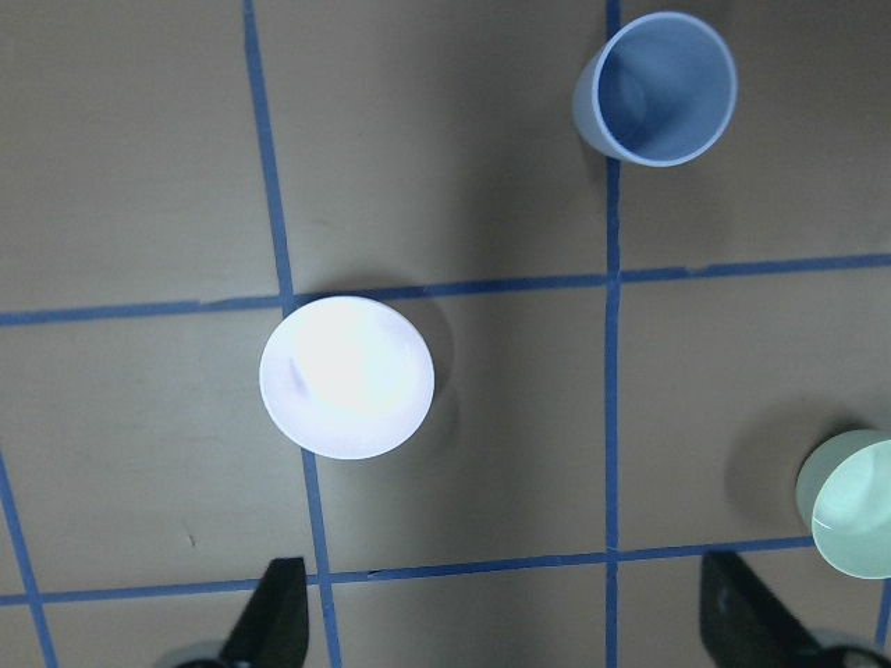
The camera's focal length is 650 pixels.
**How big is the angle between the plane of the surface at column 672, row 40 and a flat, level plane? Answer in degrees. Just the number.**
83

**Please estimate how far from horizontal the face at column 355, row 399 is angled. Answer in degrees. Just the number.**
4

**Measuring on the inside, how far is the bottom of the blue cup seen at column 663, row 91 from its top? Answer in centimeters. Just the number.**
10

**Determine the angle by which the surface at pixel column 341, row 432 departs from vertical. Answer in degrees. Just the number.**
22

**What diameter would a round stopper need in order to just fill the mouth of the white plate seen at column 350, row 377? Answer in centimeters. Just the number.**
11

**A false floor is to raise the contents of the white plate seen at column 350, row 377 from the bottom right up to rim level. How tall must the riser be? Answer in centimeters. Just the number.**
4

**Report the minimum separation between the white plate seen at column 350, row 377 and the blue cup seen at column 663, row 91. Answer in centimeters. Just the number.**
16

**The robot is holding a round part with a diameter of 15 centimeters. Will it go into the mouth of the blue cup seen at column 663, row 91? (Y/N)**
N

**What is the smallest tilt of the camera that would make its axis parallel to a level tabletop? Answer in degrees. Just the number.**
75

